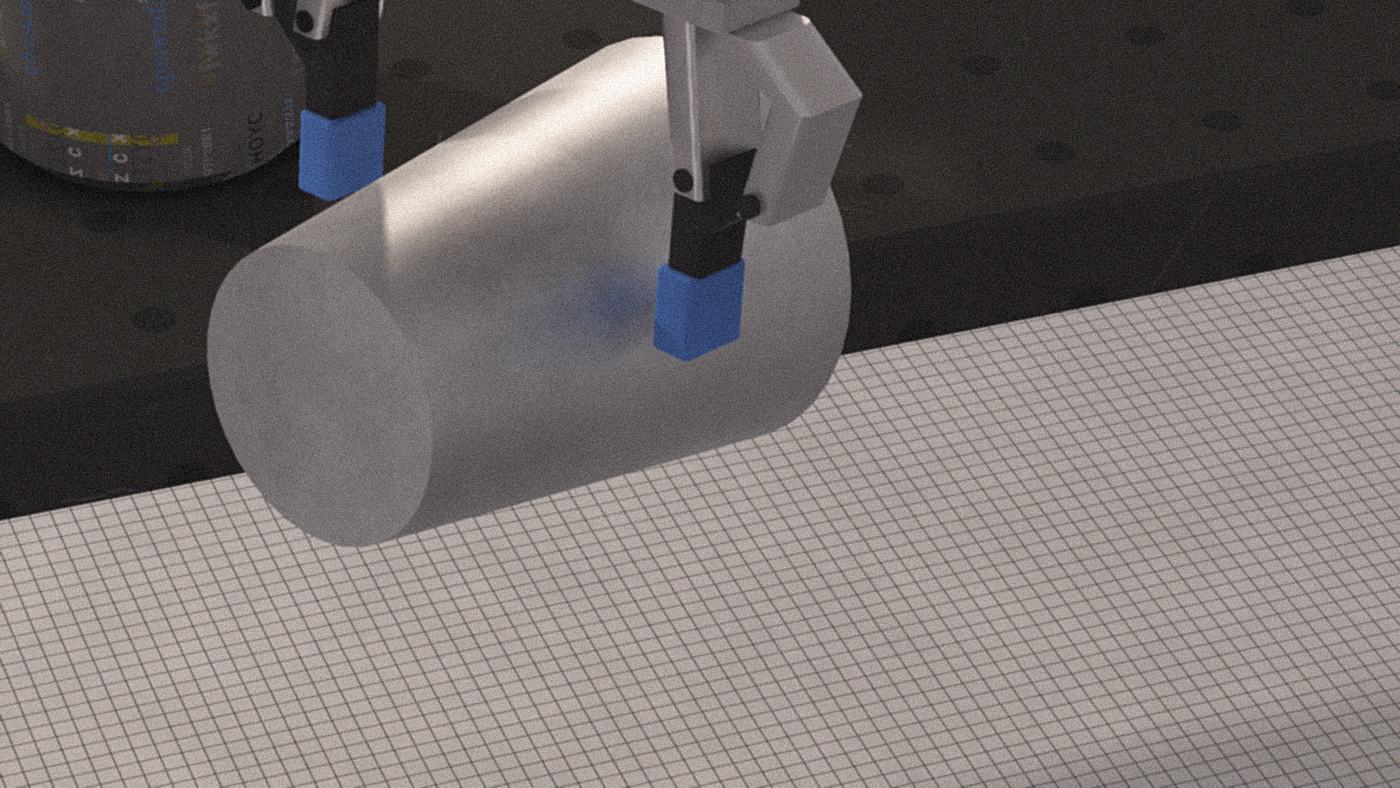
Query: Checking: how far is the cup at <508, 321> from my camera right now? (in centimeters) Reply in plain English.
Result: Estimated at 87.0 cm.
Query: Less than 210 cm from the camera: is that where the spot at pixel <1049, 41> is?
Result: yes
Query: How far does the spot at pixel <454, 388> lie from the point of view of this shot? (in centimeters) Reply in plain English.
Result: Looks like 86.1 cm.
Query: i need the depth for the spot at pixel <423, 370>
(in centimeters) Reply in plain English.
Result: Close to 85.7 cm.
Query: How far from the camera would you say the spot at pixel <762, 176> is? (in centimeters) Reply in plain English.
Result: 84.7 cm.
Query: In this picture, how far from the camera is the spot at pixel <497, 371>? (in centimeters) Reply in plain English.
Result: The camera is 86.8 cm from the spot at pixel <497, 371>.
